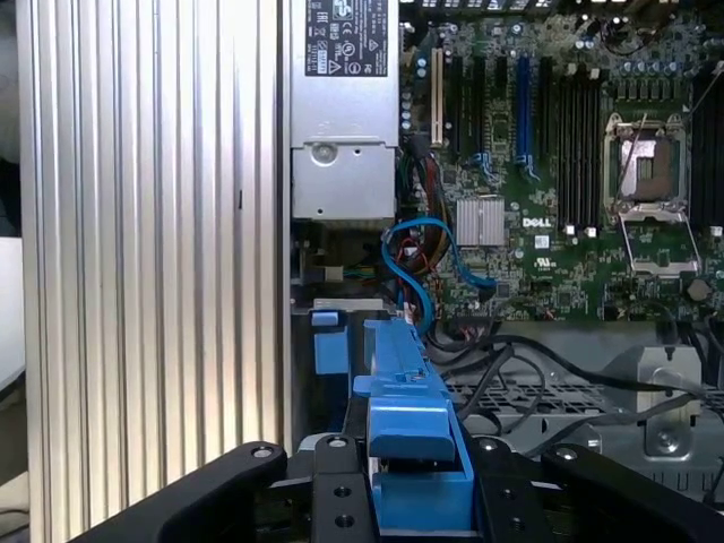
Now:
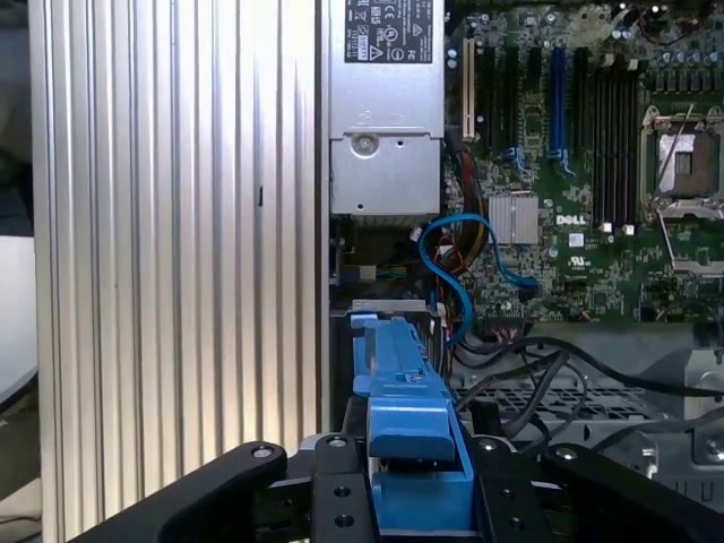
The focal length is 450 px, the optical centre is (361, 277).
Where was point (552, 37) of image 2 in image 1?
[518, 47]
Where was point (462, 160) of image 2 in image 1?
[425, 165]
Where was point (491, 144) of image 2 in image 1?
[459, 149]
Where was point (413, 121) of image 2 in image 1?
[369, 131]
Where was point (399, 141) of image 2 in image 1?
[357, 150]
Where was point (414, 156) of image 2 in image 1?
[370, 164]
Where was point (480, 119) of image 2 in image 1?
[448, 125]
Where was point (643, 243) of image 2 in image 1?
[605, 245]
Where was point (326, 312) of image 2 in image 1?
[287, 311]
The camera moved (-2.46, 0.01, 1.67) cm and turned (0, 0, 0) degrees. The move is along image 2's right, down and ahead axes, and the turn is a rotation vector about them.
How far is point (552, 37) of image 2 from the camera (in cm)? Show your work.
Match in image 1: (518, 47)
Lens distortion: small
Without the rotation = (518, 47) rotated by (0, 0, 0) degrees = (518, 47)
Disparity in x = 518 - 552 = -34 px
Pixels from centre = 518 - 361 = 157 px
Depth = (focal length * move right - pixels from centre * move ahead) / disparity = (450 * (-2.46) - 157 * 1.67) / (-34) = (-1107 - 262.19) / (-34) = -1369.19 / (-34) = 40.3 cm
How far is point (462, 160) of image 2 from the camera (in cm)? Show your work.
Match in image 1: (425, 165)
Lens distortion: small
Without the rotation = (425, 165) rotated by (0, 0, 0) degrees = (425, 165)
Disparity in x = 425 - 462 = -37 px
Pixels from centre = 425 - 361 = 64 px
Depth = (focal length * move right - pixels from centre * move ahead) / disparity = (450 * (-2.46) - 64 * 1.67) / (-37) = (-1107 - 106.88) / (-37) = -1213.88 / (-37) = 32.8 cm
